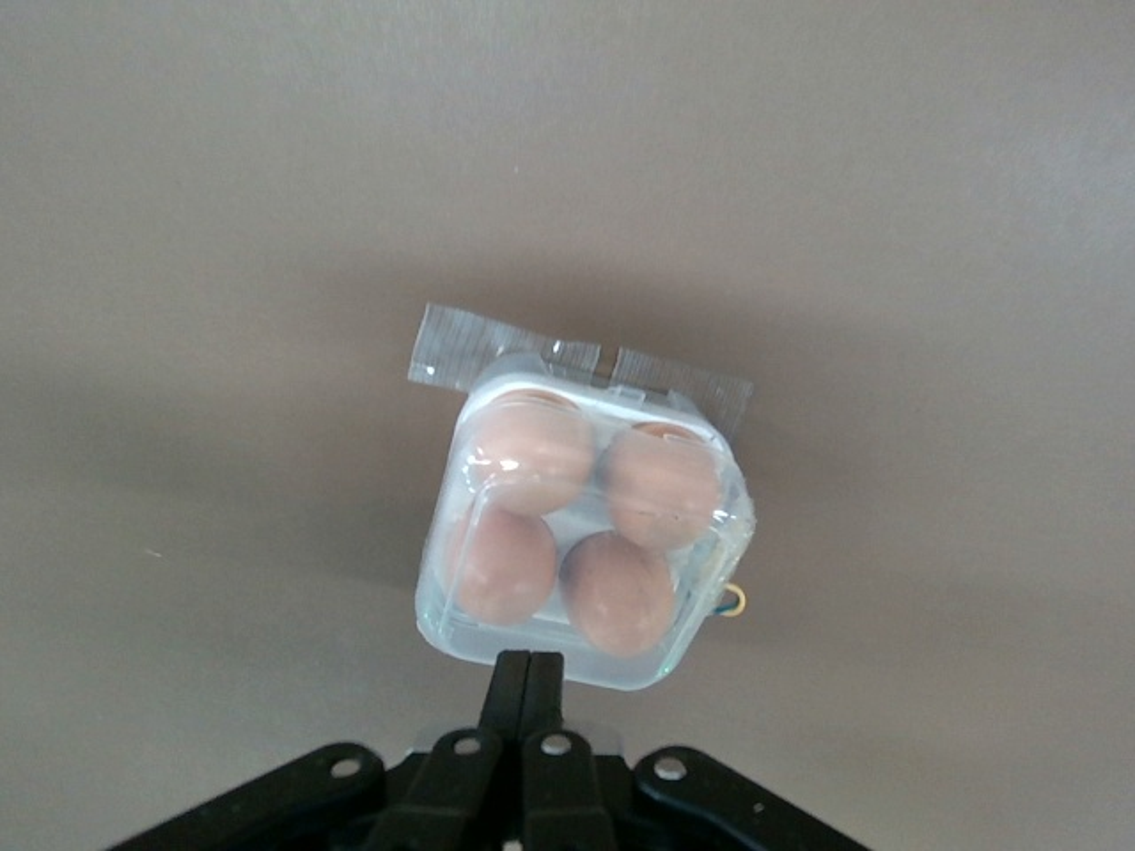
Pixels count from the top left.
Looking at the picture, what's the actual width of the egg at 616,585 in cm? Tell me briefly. In reality, the egg at 616,585 is 4.6 centimeters wide.
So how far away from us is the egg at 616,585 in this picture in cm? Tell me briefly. The camera sees the egg at 616,585 at a depth of 25.8 centimeters.
